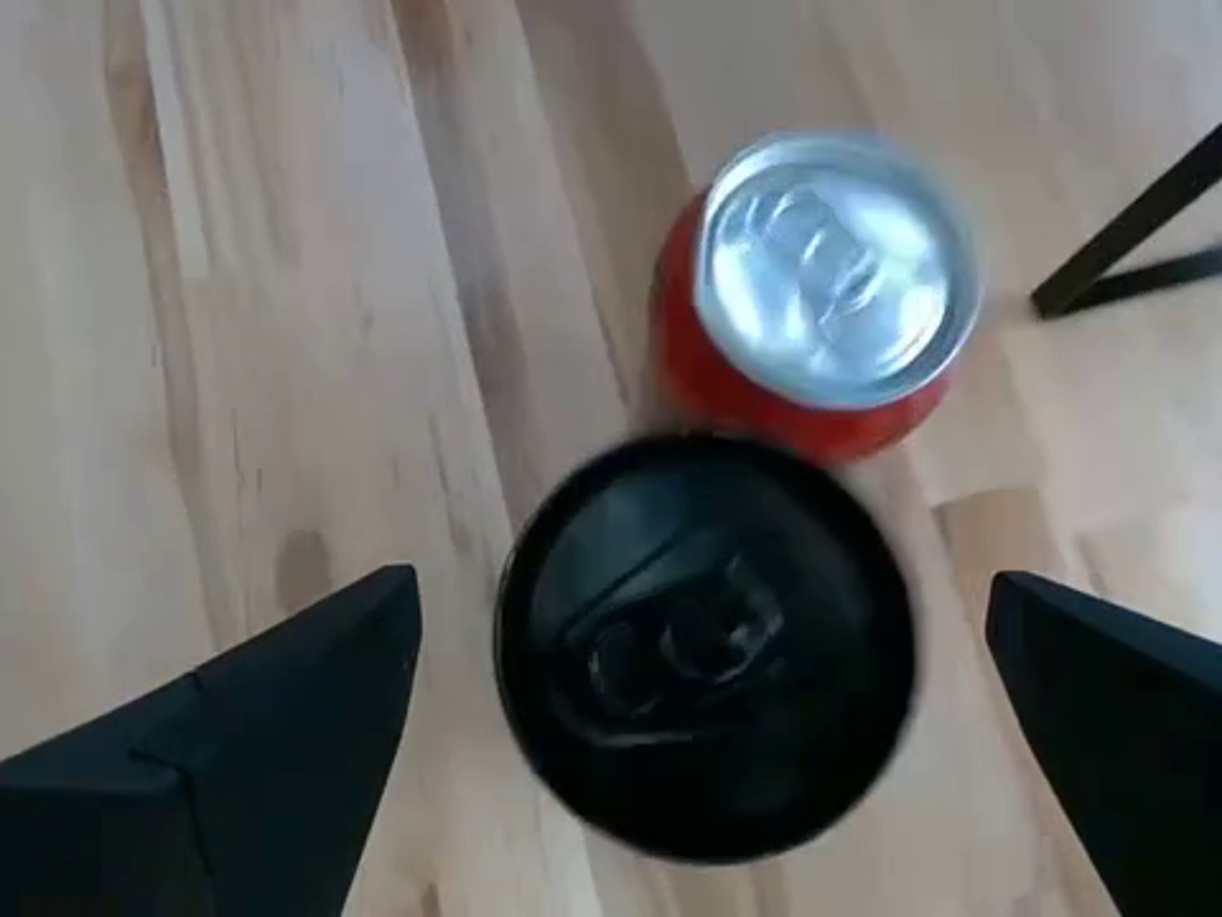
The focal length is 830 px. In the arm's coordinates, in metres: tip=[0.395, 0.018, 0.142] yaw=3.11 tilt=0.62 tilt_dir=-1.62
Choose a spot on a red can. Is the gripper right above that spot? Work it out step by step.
Red can: pixel (821, 291)
Going straight down, the gripper lands at: (674, 644)
Offset right in the picture ≈ 0.021 m
Offset up in the picture ≈ 0.058 m
Picture right, in the arm's axes = (cos(yaw), sin(yaw)) = (cos(3.11), sin(3.11)) = (-1.000, 0.032)
Picture up, in the arm's axes = (-sin(yaw), cos(yaw)) = (-0.032, -1.000)
Move = offset right × picture right + offset up × picture up = 0.021 × (-1.000, 0.032) + 0.058 × (-0.032, -1.000) = (-0.023, -0.057) m
New position = tip + move = (0.395, 0.018) + (-0.023, -0.057) = (0.372, -0.039) m
Distance to move = √((-0.023)² + (-0.057)²) = 0.061 m
Lined up (within 0.02 m)? 0.061 ≥ 0.02, so no
